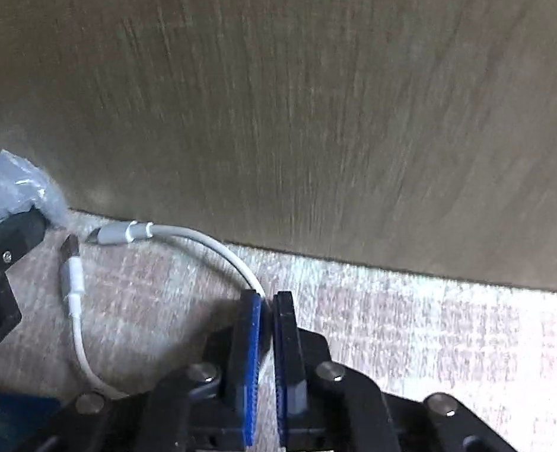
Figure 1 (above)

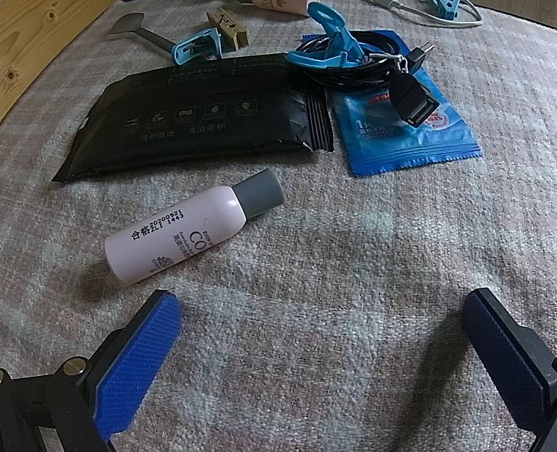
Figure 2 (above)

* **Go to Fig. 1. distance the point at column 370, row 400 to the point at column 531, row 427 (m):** 0.107
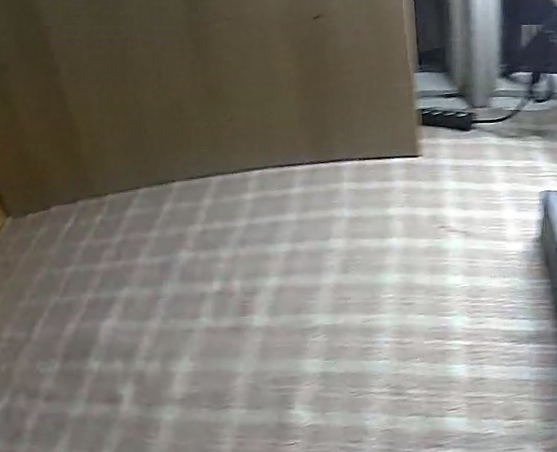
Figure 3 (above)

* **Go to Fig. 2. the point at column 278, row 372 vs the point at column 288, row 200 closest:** point at column 278, row 372
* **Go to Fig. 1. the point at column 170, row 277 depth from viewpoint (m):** 0.143
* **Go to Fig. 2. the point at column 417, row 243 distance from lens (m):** 0.134
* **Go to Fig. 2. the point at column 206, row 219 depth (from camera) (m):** 0.123
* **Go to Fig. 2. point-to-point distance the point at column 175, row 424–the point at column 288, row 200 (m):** 0.106
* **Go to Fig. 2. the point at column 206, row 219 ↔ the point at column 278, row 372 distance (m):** 0.061
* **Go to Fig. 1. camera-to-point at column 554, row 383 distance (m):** 0.116
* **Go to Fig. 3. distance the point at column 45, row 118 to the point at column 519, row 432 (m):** 0.588
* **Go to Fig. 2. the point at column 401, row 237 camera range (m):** 0.137
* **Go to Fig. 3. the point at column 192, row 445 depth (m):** 0.298
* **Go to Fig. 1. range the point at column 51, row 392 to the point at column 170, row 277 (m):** 0.075
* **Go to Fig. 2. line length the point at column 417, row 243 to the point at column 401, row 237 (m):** 0.007
